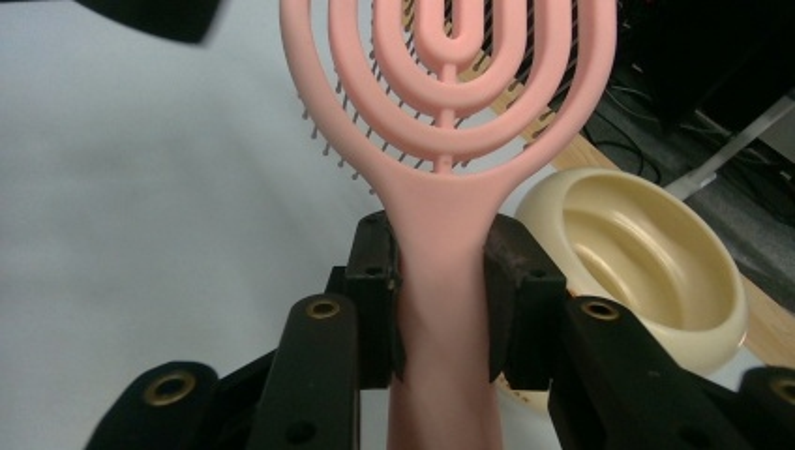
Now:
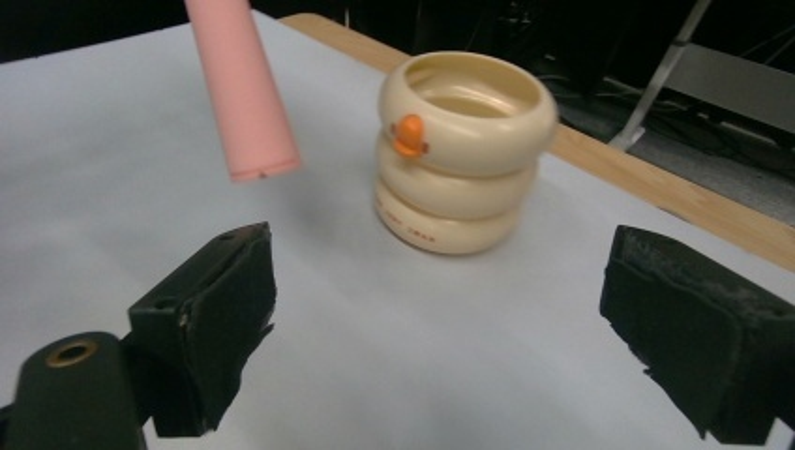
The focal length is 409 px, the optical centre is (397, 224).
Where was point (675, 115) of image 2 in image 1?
[757, 168]
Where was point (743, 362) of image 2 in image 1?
on the gripper
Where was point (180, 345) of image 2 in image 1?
on the gripper
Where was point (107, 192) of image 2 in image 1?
[154, 214]
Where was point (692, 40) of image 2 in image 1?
out of view
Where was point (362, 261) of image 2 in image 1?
hidden
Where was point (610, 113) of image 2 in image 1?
[684, 147]
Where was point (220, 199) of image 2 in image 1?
[281, 256]
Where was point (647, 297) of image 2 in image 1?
on the gripper
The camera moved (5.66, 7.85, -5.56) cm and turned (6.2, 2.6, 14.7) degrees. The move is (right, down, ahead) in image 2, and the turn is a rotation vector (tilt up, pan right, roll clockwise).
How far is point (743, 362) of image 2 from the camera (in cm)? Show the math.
Match in image 1: it moves with the camera, so can't triangulate
Depth by eye ≈ 6.0 cm
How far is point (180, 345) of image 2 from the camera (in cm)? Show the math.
Match in image 1: it moves with the camera, so can't triangulate
Depth by eye ≈ 6.2 cm
